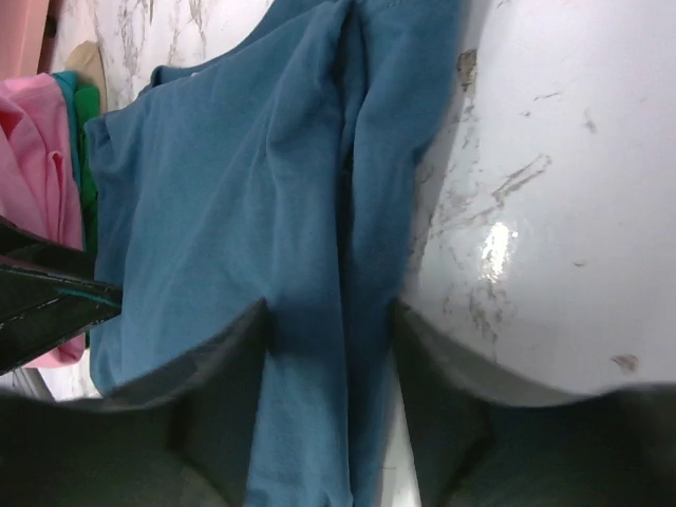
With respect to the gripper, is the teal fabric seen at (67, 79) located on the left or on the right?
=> My answer: left.
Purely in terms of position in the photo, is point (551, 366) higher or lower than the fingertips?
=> Point (551, 366) is lower in the photo.
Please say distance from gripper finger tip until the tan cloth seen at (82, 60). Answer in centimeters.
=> I estimate 33.9 cm.
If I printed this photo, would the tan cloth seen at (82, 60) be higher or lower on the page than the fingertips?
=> In the photo, the tan cloth seen at (82, 60) appears higher than the fingertips.
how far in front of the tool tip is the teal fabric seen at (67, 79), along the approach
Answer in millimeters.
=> 248 mm more.
